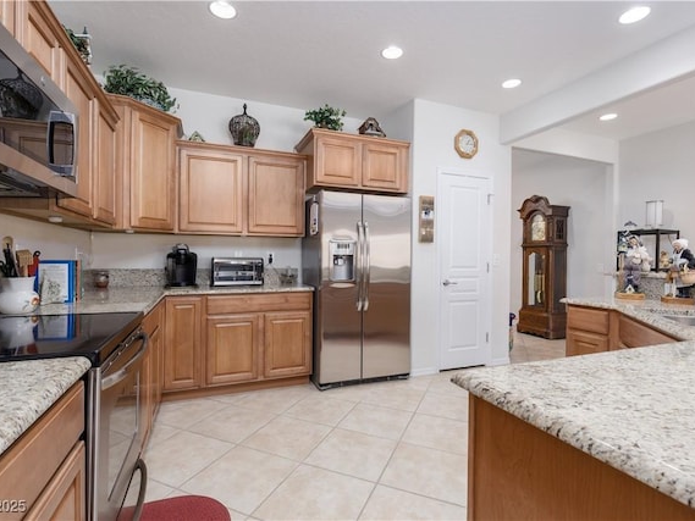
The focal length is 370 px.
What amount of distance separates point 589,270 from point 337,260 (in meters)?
4.07

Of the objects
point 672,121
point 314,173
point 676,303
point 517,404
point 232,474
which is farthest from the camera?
point 672,121

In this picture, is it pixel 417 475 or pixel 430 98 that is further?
pixel 430 98

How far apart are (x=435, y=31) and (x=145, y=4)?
183 centimetres

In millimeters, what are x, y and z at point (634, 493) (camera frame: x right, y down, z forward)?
(464, 377, 592)

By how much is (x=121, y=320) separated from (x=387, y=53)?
8.20ft

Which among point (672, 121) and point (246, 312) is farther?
point (672, 121)

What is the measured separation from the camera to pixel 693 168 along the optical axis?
164 inches

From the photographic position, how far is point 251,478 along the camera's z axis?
6.33 feet

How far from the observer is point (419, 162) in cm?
360

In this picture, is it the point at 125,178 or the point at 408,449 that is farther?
the point at 125,178

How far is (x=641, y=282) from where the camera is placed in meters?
2.87

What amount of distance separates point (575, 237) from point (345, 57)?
444 cm

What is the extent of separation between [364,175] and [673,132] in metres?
3.90

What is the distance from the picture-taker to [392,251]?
3409 mm

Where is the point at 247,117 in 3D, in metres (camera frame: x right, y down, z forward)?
(-0.93, -1.32, 3.40)

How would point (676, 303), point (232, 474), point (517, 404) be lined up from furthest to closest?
point (676, 303), point (232, 474), point (517, 404)

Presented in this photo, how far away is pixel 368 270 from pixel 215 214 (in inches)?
56.7

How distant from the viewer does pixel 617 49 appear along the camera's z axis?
8.66ft

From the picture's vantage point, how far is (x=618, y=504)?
0.62 metres

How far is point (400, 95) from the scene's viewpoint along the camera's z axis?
3.51m

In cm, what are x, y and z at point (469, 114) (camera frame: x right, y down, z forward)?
(128, -153, 384)

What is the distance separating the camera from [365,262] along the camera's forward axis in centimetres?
329
